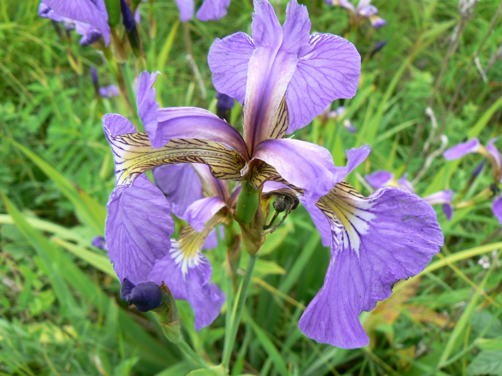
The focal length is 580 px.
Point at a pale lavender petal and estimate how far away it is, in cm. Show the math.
Position in the image: (370, 262)
Edges: (317, 340), (415, 194)
Size in the image = sqrt((415 - 317)**2 + (340 - 194)**2) = 176 px
Actual size ~ 4.3 cm
Depth = focal length * actual size / size in the image = 580 * 4.3 / 176 = 14.2 cm
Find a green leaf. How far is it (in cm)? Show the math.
Position in the image: (70, 191)
Edges: (8, 139), (104, 224)
Size in the image = sqrt((104 - 8)**2 + (224 - 139)**2) = 128 px
Actual size ~ 5.5 cm
Depth = focal length * actual size / size in the image = 580 * 5.5 / 128 = 24.9 cm
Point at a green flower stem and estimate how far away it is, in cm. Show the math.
Position in the image: (237, 312)
Edges: (223, 366), (252, 255)
Size in the image = sqrt((252 - 223)**2 + (366 - 255)**2) = 115 px
Actual size ~ 3.5 cm
Depth = focal length * actual size / size in the image = 580 * 3.5 / 115 = 17.7 cm
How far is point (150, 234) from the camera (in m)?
0.15
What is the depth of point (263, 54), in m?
0.15
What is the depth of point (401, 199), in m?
0.14
